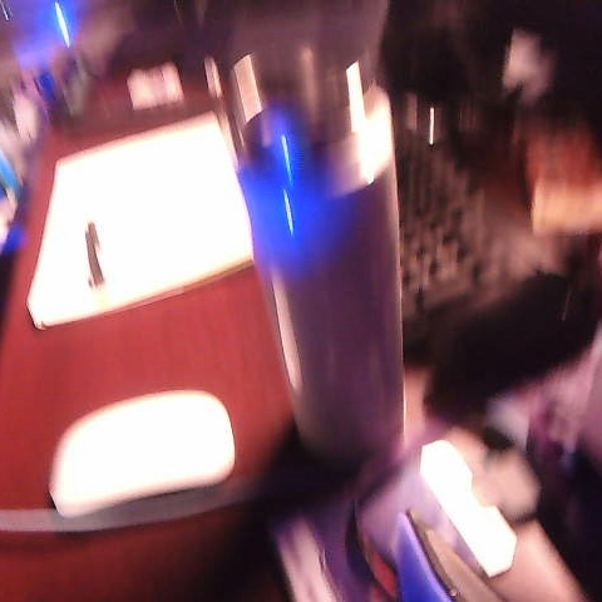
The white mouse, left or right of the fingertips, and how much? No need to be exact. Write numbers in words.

Left by thirty-six millimetres

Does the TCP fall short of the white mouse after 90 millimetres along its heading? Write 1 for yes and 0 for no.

1

